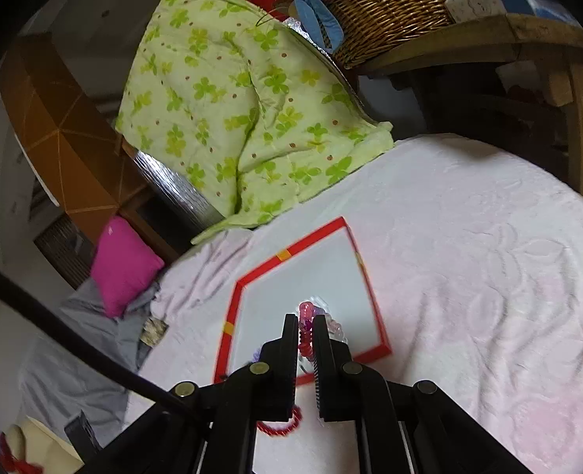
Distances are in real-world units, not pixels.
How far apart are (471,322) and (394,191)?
31.0 centimetres

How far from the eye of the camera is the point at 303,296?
37.1 centimetres

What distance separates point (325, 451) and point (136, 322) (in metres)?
0.839

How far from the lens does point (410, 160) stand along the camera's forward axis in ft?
1.594

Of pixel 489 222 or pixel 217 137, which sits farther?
pixel 217 137

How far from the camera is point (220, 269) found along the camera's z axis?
0.680 metres

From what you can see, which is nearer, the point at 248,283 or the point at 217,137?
the point at 248,283

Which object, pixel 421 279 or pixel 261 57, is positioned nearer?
pixel 421 279

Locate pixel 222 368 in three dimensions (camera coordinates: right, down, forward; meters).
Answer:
(-0.114, 0.209, 0.336)

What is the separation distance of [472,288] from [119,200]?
1243 millimetres

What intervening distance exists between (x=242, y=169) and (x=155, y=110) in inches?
20.38

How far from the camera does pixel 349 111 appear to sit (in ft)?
2.536

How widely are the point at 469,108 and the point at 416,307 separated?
804 mm

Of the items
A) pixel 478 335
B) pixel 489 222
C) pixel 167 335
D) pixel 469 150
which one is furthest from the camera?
pixel 167 335

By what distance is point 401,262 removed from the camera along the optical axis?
1.000 ft

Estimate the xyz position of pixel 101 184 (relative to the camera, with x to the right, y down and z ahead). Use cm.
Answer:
(-87.7, -26.4, 84.2)

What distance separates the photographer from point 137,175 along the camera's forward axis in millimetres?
1061

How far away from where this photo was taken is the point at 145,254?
86.0cm

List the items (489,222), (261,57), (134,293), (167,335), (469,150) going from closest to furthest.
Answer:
(489,222), (469,150), (167,335), (261,57), (134,293)

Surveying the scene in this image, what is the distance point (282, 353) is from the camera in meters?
0.086

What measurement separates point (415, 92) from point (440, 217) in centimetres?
81.2

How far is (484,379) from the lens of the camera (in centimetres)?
13.1

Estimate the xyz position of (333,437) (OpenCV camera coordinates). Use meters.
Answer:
(0.041, 0.201, 0.179)
